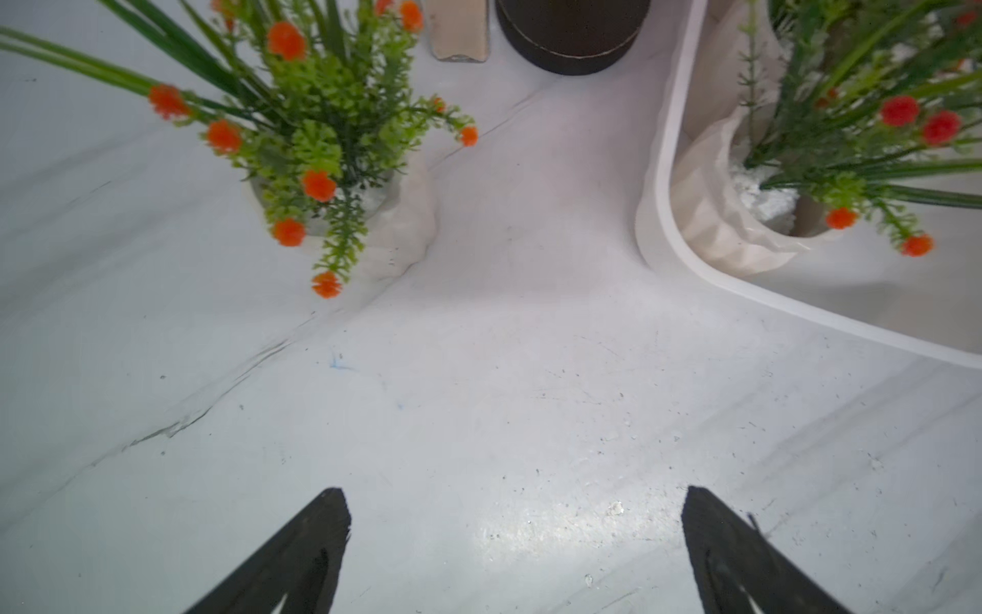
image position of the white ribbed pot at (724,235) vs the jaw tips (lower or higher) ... higher
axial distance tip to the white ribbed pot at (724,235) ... 13 cm
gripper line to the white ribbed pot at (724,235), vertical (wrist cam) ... 3 cm up
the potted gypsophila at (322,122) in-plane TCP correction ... 6 cm to the left, 9 cm up
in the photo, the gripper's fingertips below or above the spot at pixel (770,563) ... above
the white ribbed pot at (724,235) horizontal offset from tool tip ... 12 cm to the right
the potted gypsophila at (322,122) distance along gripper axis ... 7 cm
